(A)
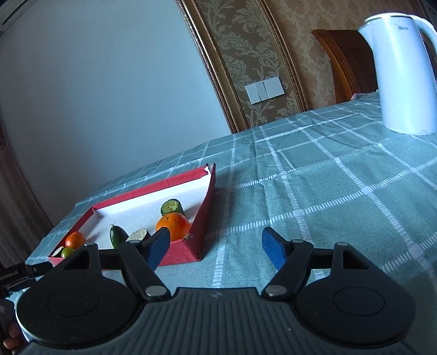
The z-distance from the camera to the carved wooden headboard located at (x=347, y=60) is 754 mm.
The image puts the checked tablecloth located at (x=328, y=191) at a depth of 225 mm.
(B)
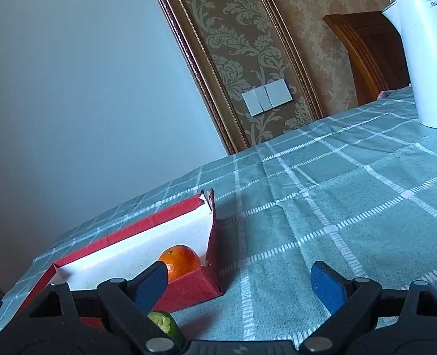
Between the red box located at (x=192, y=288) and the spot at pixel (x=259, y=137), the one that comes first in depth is the red box located at (x=192, y=288).
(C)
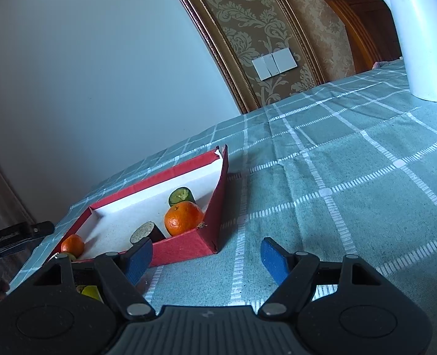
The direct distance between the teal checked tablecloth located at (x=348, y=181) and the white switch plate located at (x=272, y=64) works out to 759 mm.
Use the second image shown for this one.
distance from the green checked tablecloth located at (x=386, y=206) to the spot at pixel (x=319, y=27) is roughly 1050 mm
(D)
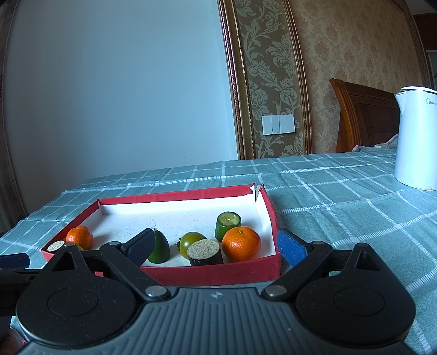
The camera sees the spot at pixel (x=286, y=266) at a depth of 197 mm.
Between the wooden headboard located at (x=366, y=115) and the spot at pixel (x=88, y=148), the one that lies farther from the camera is the wooden headboard located at (x=366, y=115).
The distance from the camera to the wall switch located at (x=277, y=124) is 892 mm.
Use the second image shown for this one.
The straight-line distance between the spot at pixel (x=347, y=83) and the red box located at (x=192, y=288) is 1134 mm.
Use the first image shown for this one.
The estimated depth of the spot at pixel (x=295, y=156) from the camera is 344 mm.
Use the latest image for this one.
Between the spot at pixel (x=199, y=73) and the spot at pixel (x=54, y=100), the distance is 736 mm.
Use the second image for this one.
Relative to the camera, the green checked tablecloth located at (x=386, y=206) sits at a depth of 224 mm.
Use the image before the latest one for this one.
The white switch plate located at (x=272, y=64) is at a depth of 812 mm.
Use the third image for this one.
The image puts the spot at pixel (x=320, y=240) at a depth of 164 mm.
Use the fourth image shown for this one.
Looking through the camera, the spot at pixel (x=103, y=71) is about 739 mm away.
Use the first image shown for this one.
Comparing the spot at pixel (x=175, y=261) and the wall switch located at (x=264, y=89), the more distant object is the wall switch located at (x=264, y=89).
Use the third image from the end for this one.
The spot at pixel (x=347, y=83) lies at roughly 1040 mm from the camera.
